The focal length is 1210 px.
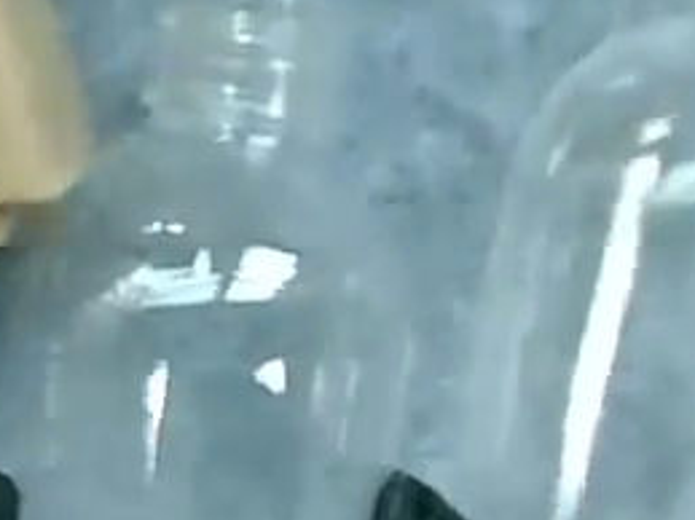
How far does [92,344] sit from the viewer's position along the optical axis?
0.142 metres

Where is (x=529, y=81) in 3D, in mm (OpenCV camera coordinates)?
(20, -20, 141)

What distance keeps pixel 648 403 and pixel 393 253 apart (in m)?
0.036

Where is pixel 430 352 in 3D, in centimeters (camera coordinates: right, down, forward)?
(1.0, 1.1, 14.8)

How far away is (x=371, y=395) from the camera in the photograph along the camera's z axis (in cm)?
14.8

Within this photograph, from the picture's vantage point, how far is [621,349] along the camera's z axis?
0.491 feet

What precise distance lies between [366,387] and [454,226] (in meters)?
0.022

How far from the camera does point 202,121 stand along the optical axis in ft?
0.454

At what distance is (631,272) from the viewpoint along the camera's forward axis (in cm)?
14.8

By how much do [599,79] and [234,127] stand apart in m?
0.041

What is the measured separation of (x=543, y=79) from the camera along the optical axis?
141 millimetres

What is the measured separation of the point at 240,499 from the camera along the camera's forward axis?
14.2 centimetres

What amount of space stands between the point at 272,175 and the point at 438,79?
22 mm

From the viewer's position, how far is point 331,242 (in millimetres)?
143
